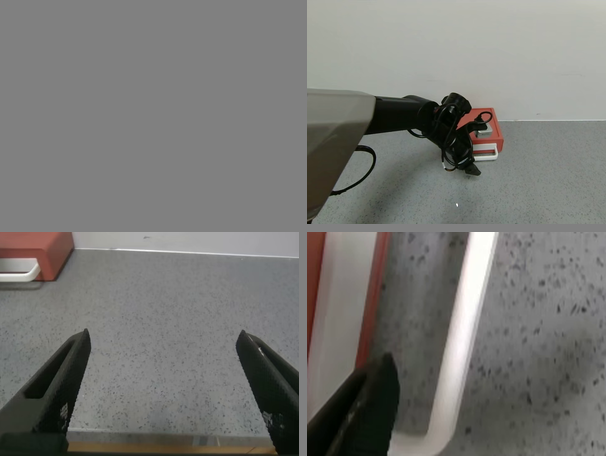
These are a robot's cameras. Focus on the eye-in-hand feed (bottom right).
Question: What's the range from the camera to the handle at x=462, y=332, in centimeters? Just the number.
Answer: 16.0

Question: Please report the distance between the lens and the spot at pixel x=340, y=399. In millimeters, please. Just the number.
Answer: 101

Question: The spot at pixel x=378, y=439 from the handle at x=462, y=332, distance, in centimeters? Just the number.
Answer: 6.4

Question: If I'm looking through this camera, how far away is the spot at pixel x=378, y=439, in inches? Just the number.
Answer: 4.2

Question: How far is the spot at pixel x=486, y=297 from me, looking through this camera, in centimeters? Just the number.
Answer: 20.0

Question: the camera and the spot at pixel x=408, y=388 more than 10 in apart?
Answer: Nope

